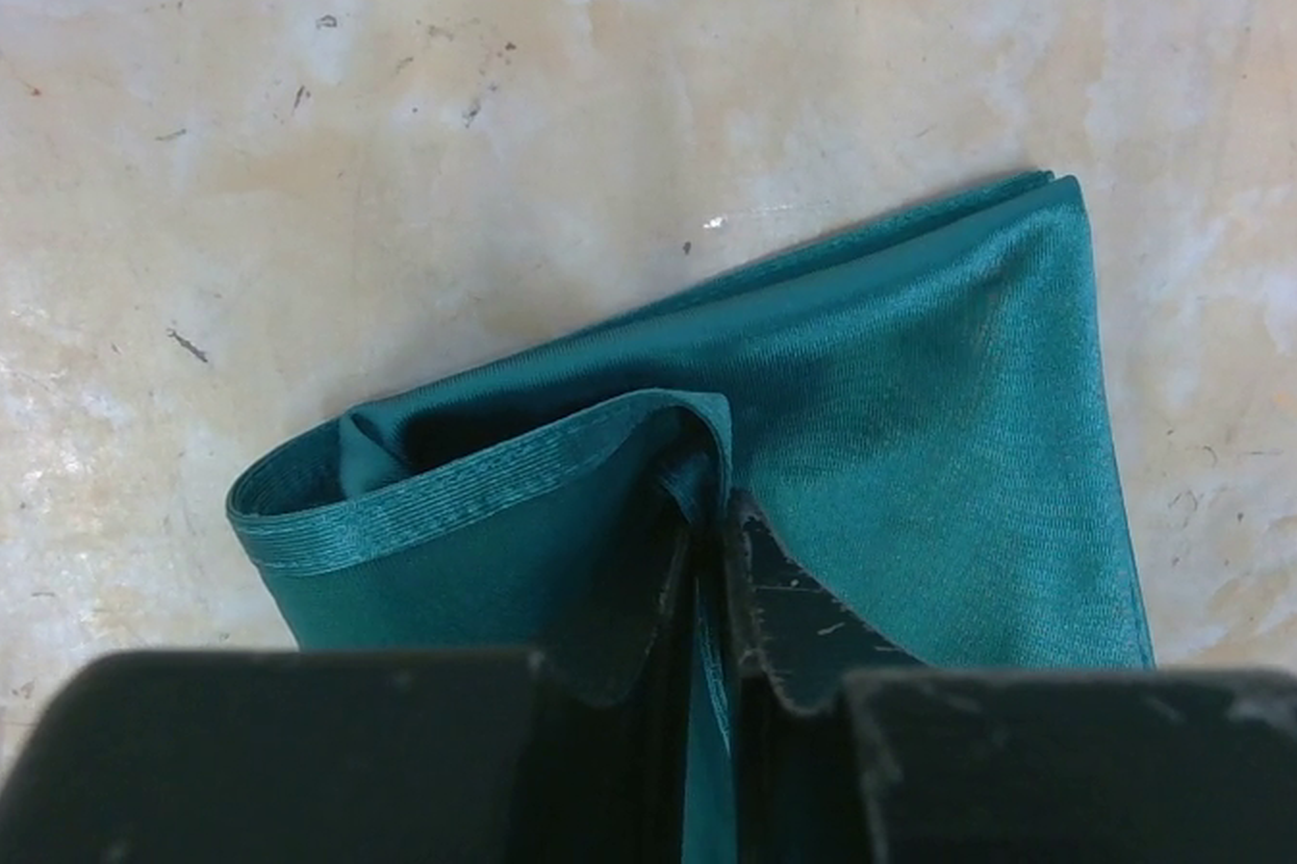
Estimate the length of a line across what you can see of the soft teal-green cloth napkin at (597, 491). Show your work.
True size ~ 16.1 cm
Edges: (243, 544), (1105, 416)
Size in the image = sqrt((1105 - 243)**2 + (544 - 416)**2) = 871 px
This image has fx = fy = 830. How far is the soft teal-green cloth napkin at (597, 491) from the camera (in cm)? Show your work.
Depth = focal length * true size / size in the image = 830 * 16.1 / 871 = 15.3 cm
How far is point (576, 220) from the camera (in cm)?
14.2
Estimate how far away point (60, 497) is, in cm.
13.5
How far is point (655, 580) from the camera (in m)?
0.100
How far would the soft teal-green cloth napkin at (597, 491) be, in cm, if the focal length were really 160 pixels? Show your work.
Depth = focal length * true size / size in the image = 160 * 16.1 / 871 = 3.0 cm
